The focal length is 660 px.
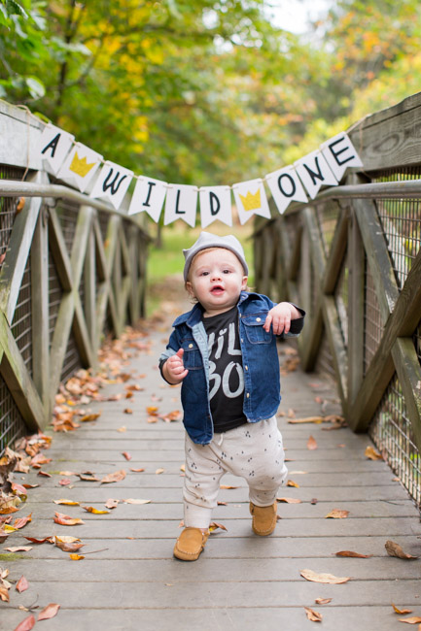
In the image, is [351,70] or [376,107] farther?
[351,70]

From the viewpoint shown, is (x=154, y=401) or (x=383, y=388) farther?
(x=154, y=401)

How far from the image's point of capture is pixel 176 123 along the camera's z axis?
520 inches

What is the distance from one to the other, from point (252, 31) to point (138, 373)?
4.34 meters

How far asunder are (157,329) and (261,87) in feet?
24.4

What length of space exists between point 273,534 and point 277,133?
36.8 ft

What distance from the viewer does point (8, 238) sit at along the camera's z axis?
3520 mm

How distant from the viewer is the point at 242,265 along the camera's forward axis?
2680 millimetres

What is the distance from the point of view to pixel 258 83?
48.8 feet

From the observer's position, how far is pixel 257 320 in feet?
8.50

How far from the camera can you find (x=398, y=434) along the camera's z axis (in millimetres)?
3457

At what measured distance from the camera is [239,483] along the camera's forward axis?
3377 millimetres

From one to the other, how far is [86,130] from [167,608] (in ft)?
18.4

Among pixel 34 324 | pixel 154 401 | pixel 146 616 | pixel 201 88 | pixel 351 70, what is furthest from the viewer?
pixel 351 70

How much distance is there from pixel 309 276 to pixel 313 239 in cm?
84

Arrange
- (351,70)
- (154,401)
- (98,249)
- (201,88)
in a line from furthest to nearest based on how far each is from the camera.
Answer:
1. (351,70)
2. (201,88)
3. (98,249)
4. (154,401)

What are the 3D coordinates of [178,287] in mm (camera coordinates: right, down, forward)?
(-725, -626, 14953)

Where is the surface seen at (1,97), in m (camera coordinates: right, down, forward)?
(-1.29, -1.35, 4.10)

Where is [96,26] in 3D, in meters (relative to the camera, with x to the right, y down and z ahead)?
(-1.19, -3.03, 6.92)

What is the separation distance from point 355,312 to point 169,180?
7.57 metres

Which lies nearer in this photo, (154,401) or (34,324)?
(34,324)

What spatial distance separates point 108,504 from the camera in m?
3.08

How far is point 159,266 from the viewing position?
762 inches
